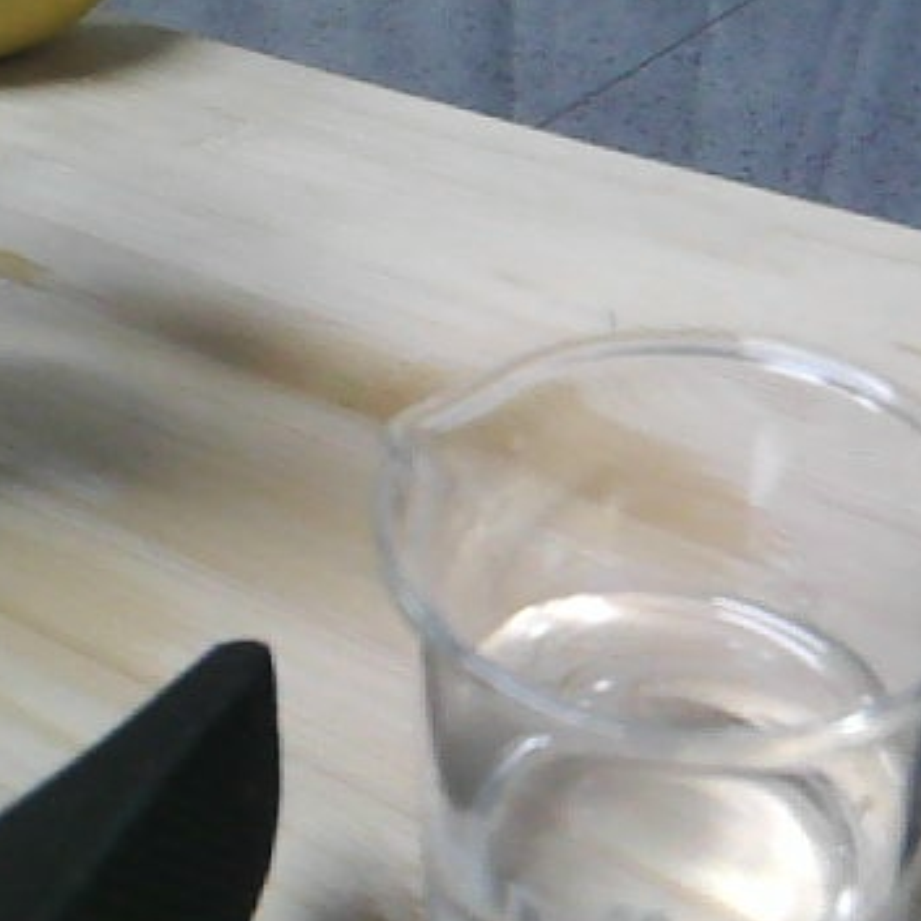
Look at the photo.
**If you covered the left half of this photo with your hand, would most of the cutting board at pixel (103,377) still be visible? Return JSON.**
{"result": "no"}

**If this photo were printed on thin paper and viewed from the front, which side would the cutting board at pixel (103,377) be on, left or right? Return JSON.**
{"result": "left"}

